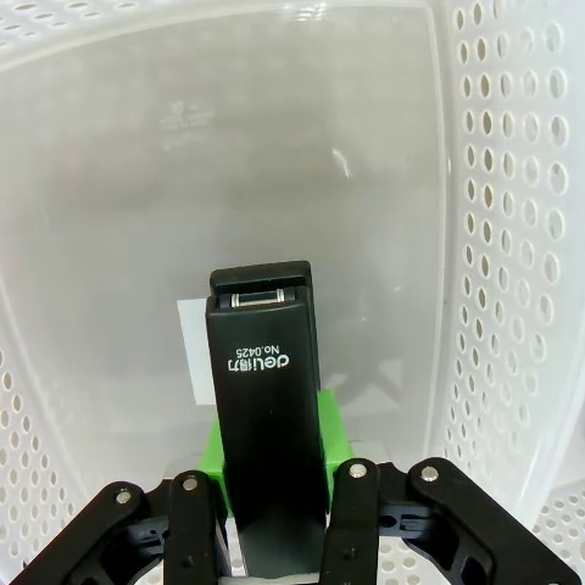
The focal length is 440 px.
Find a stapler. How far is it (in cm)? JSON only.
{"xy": [266, 440], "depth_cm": 11.4}
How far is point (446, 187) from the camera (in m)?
0.15
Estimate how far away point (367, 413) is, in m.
0.19
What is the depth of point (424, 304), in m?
0.17
